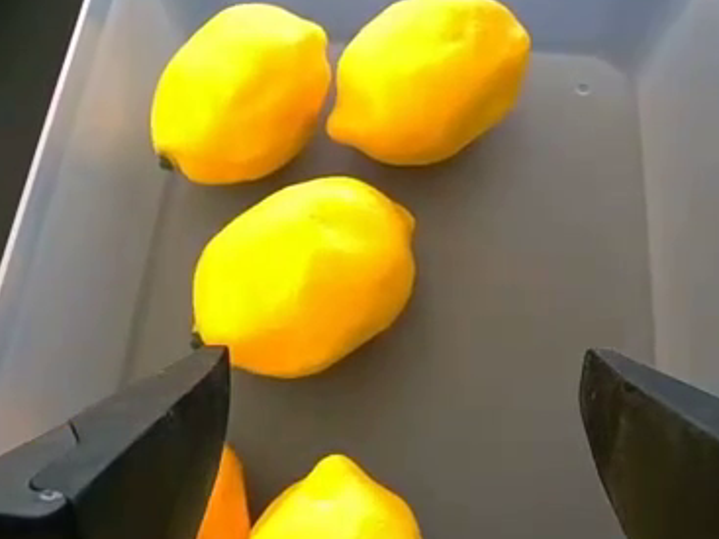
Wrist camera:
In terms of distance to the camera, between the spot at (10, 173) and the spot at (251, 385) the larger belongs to the spot at (10, 173).
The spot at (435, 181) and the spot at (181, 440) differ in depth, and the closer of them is the spot at (181, 440).
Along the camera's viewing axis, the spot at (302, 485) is 0.157m out.
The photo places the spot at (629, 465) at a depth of 0.090m.
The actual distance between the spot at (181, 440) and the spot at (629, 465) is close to 0.063m.
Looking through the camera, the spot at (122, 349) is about 0.205m away.
